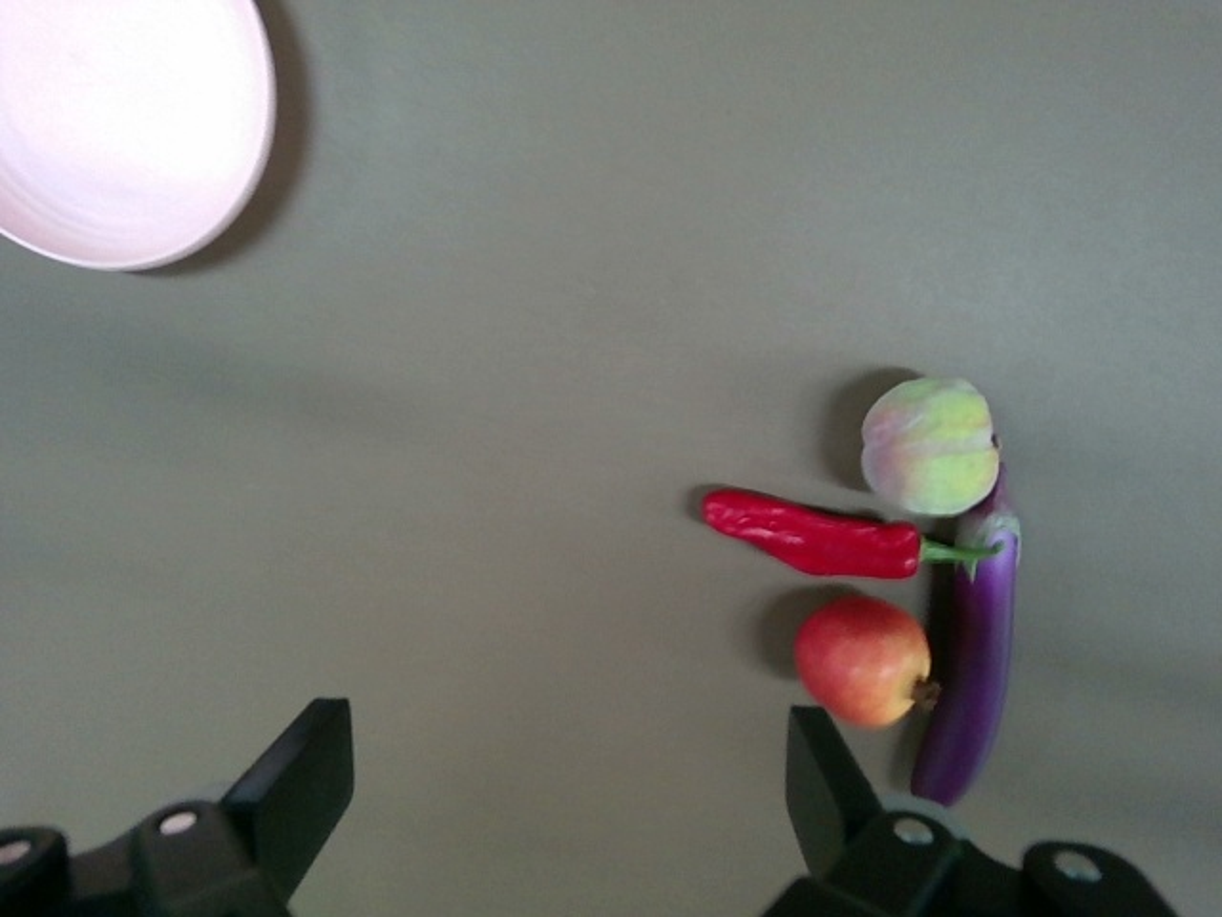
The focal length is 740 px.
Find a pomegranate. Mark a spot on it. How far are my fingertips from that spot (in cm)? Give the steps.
Where the fingertips would meet: pixel (570, 746), depth ≈ 16.4 cm
Pomegranate: pixel (865, 661), depth ≈ 42.8 cm
Forward = object depth - fingertip depth = 42.8 - 16.4 = 26.4 cm
Right of the fingertips ≈ 15.5 cm
Down from the fingertips ≈ 5.1 cm
Total distance = √(forward² + right² + down²) = √(26.4² + 15.5² + 5.1²) = 31.0 cm
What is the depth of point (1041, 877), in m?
0.094
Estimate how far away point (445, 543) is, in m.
0.478
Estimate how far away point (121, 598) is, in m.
0.489
